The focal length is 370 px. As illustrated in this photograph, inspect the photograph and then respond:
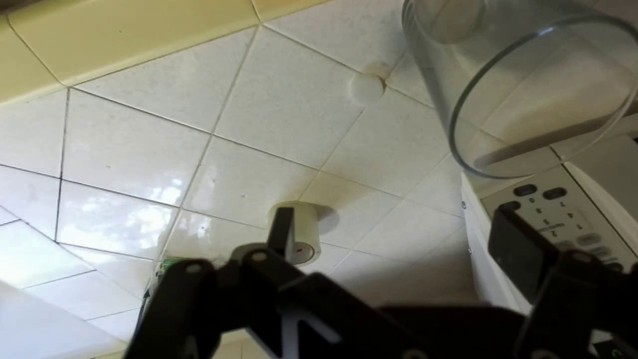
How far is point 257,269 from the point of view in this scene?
109 millimetres

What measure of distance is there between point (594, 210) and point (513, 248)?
20.0 centimetres

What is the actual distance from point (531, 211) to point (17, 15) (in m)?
0.401

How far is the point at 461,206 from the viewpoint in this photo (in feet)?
1.446

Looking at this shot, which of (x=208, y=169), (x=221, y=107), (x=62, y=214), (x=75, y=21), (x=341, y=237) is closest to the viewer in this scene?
(x=75, y=21)

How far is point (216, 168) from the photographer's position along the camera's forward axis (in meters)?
0.351

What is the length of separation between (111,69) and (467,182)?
1.037 ft

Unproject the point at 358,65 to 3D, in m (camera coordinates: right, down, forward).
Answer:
(0.029, -0.092, 0.292)

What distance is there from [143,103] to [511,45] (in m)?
0.264

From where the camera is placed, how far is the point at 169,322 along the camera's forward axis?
86 millimetres

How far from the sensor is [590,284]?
9.6cm

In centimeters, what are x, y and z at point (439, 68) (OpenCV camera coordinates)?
(6.3, -6.0, 19.4)

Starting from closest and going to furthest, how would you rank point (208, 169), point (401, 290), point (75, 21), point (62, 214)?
point (75, 21)
point (208, 169)
point (62, 214)
point (401, 290)

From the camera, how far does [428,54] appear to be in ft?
0.726

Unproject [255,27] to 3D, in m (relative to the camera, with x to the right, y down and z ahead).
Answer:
(-0.047, -0.109, 0.260)

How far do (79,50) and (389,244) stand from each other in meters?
0.384

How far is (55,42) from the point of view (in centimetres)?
24.7

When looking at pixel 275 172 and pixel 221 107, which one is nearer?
pixel 221 107

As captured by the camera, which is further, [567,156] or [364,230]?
[364,230]

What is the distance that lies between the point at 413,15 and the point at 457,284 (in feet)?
1.512

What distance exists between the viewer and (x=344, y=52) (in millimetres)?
282

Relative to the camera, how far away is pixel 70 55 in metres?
0.255

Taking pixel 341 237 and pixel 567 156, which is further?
pixel 341 237
